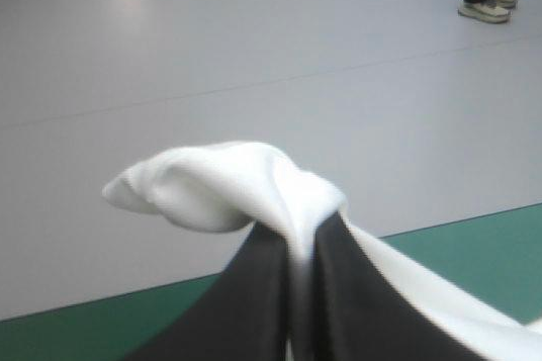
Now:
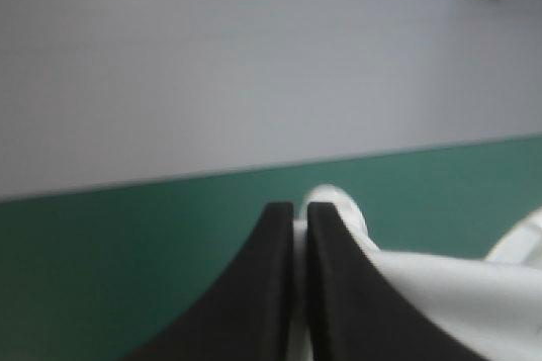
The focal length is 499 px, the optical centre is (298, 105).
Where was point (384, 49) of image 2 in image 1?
[397, 88]
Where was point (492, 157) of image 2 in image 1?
[531, 232]
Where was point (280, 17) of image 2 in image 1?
[290, 65]
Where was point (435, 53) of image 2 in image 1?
[449, 88]
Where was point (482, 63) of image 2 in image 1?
[499, 94]
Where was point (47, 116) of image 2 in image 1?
[67, 190]
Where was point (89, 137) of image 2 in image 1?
[110, 208]
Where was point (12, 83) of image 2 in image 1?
[31, 158]
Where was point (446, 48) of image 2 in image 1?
[460, 82]
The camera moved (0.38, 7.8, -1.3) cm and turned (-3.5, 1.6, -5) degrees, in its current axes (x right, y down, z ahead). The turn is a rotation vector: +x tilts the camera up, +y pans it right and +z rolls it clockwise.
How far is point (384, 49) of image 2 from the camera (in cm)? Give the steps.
In image 1: (397, 88)
Lens distortion: small
Without the rotation = (397, 88) rotated by (3.5, -1.6, 5) degrees = (385, 66)
Disparity in y = 66 - 49 = 17 px
Pixels from centre = 66 - 105 = -39 px
Depth = (focal length · move down - pixels from centre · move ahead) / disparity = (499 · 7.8 - (-39) · (-1.3)) / 17 = (3892.2 - 50.7) / 17 = 3841.5 / 17 = 226.0 cm
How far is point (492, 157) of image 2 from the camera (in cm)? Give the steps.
In image 1: (531, 232)
Lens distortion: small
Without the rotation = (531, 232) rotated by (3.5, -1.6, 5) degrees = (501, 217)
Disparity in y = 217 - 157 = 60 px
Pixels from centre = 217 - 105 = 112 px
Depth = (focal length · move down - pixels from centre · move ahead) / disparity = (499 · 7.8 - 112 · (-1.3)) / 60 = (3892.2 - (-145.6)) / 60 = 4037.8 / 60 = 67.3 cm
